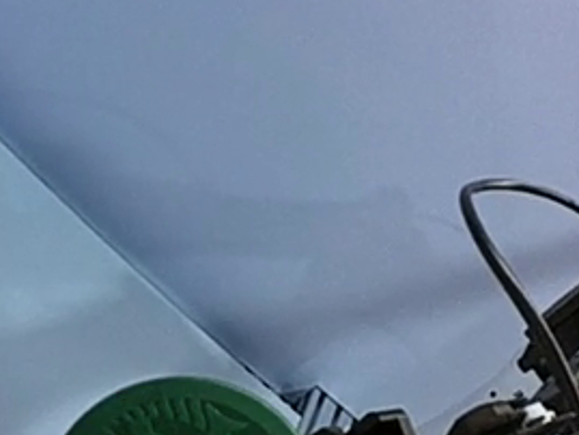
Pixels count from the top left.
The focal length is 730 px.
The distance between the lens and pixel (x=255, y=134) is 81.6 cm.
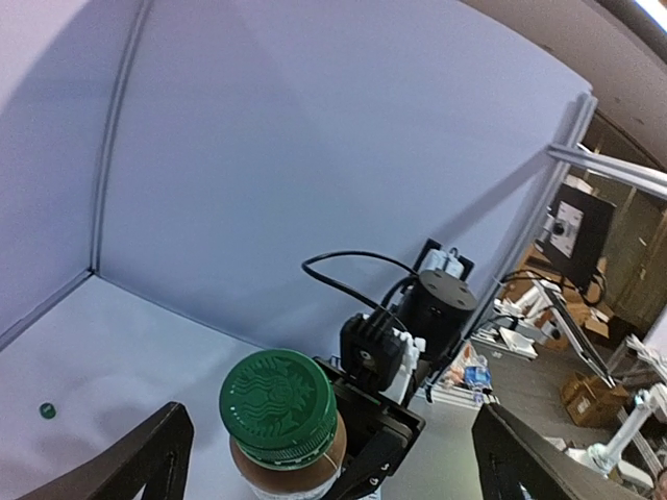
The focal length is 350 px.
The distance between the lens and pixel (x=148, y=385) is 61.8 cm.
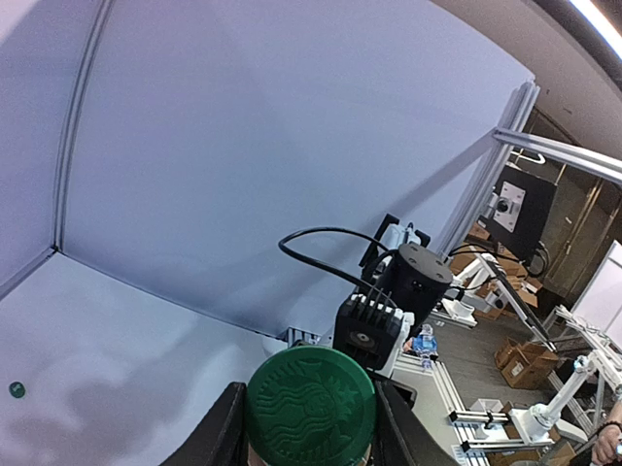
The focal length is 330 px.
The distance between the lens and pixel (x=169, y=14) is 59.4 cm.
